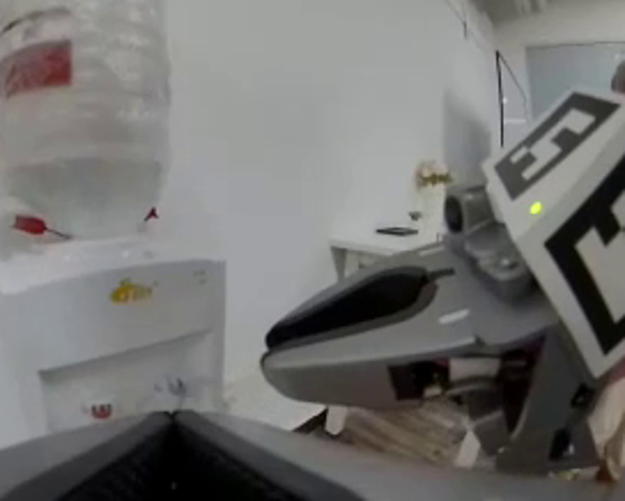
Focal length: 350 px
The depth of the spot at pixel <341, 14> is 111.7 centimeters.
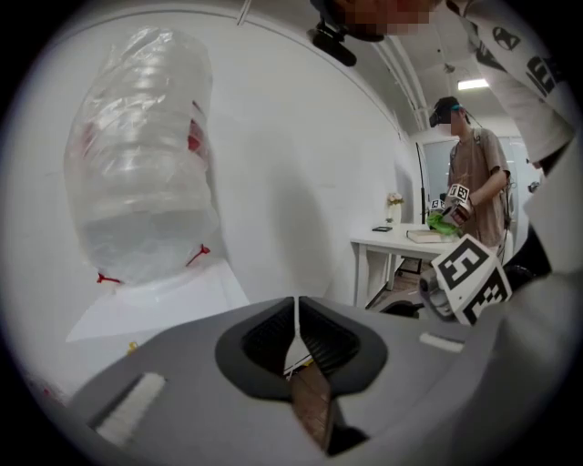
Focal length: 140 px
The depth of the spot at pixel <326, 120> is 58.0 centimeters.
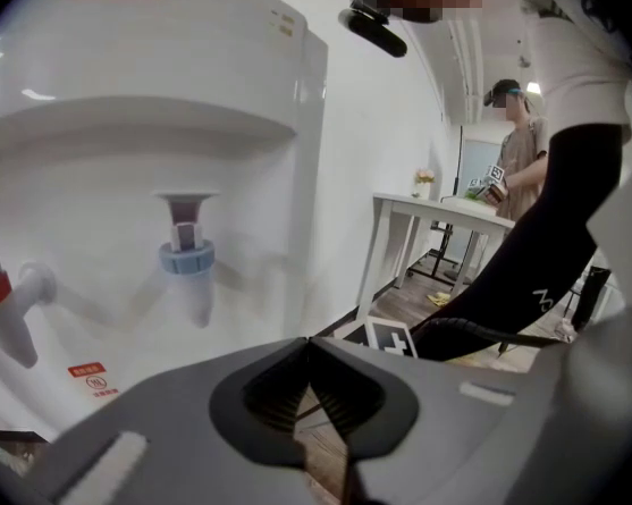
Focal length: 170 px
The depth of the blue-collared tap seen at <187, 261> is 6.2 centimeters.
